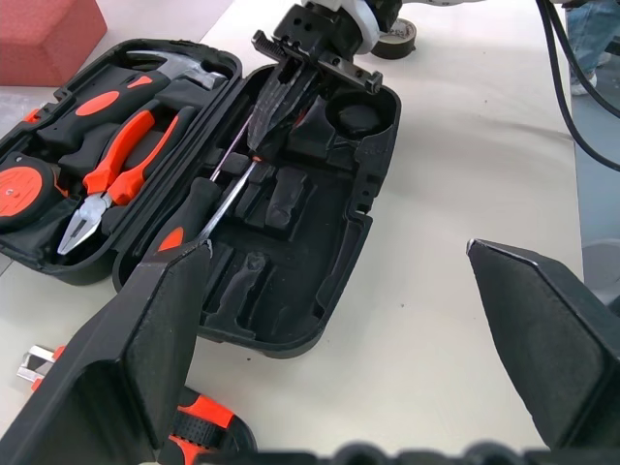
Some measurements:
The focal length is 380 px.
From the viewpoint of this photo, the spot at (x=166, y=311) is 0.072 m away.
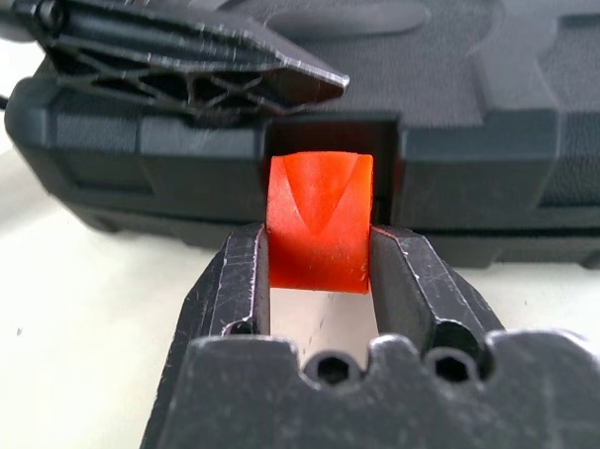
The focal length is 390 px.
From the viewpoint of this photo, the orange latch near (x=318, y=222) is 0.101 m away.
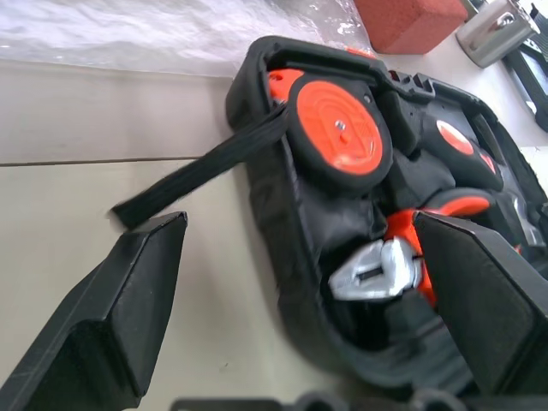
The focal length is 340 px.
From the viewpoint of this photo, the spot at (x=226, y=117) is 0.146 m away.
